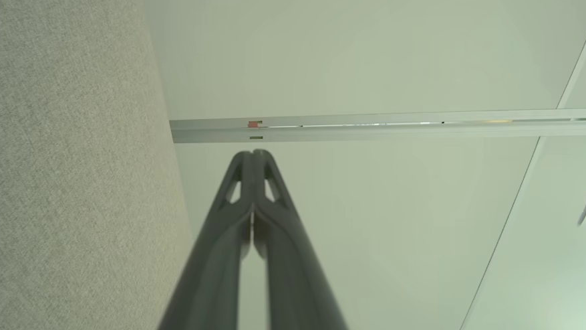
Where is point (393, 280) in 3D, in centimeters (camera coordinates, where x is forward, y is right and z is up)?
(118.4, 33.3, -38.6)

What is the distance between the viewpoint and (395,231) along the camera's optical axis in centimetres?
105.9

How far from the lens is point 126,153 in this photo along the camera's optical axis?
0.306 m

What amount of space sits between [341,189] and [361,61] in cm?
36.8

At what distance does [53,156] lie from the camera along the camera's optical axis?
200 mm

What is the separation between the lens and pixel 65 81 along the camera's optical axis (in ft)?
0.682

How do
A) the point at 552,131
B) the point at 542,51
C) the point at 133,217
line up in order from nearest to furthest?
the point at 133,217 < the point at 542,51 < the point at 552,131

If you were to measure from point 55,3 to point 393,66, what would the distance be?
2.287ft

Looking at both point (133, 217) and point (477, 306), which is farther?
point (477, 306)

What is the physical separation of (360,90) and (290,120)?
17.8 centimetres

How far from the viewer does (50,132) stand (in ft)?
0.643

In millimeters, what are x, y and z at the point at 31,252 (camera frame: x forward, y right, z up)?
(185, -165, -57)

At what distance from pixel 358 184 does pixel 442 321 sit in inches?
29.61

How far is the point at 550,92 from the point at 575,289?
2.539ft

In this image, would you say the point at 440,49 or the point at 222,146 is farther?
the point at 222,146

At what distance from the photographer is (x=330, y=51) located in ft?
2.400

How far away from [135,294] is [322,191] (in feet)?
2.229

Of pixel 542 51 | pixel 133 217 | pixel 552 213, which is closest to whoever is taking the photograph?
pixel 133 217

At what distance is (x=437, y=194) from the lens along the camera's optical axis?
98.4 cm

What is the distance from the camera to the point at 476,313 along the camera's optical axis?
1.276 m

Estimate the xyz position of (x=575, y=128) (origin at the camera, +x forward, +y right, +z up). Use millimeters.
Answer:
(875, 687, 90)

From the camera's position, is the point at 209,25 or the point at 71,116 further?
the point at 209,25

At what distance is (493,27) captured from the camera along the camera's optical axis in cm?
72.6
